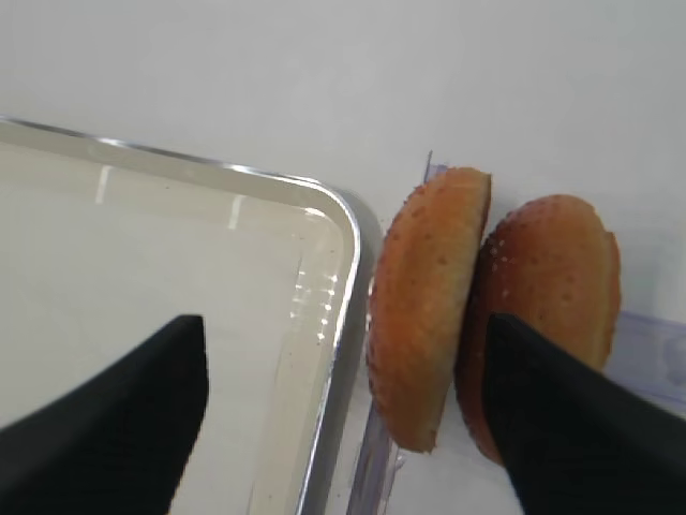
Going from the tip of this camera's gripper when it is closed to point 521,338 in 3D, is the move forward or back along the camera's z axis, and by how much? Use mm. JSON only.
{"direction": "back", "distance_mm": 19}

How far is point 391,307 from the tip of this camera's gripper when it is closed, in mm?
21

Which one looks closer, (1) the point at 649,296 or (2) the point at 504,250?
(2) the point at 504,250

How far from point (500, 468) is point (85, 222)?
0.235 m

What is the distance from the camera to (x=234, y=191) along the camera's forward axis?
10.36 inches

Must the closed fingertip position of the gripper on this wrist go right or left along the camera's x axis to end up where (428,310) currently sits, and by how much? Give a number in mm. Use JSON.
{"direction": "right", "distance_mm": 21}

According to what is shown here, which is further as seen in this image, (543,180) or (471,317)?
(543,180)

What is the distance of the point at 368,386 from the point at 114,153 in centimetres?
17.0

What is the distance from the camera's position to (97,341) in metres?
0.265

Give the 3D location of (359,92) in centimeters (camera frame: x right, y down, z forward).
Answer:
(0.7, -7.6, 26.7)

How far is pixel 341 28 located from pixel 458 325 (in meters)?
0.194

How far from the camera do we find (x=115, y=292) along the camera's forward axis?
26.7 cm

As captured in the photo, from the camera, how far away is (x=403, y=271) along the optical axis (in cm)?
13.8

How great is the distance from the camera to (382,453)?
0.784 ft

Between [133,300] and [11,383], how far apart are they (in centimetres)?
7.6

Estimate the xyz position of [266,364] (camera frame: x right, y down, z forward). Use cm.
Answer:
(-3.8, 5.9, 25.1)

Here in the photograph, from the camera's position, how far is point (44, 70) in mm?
291

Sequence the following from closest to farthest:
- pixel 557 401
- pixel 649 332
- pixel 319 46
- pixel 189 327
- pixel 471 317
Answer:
pixel 557 401 < pixel 189 327 < pixel 471 317 < pixel 649 332 < pixel 319 46

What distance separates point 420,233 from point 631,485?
0.084m

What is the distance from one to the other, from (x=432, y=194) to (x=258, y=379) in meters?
0.144

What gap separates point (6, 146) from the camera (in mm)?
286

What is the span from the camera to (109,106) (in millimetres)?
284

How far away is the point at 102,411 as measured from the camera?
7.8 centimetres

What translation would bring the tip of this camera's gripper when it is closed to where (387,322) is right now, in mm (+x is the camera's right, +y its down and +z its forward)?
(11, -4, 17)

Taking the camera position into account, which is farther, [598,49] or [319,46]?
[319,46]

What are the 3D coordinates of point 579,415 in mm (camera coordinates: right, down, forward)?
(35, 26, 78)

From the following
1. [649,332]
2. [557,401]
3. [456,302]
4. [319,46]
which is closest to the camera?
[557,401]
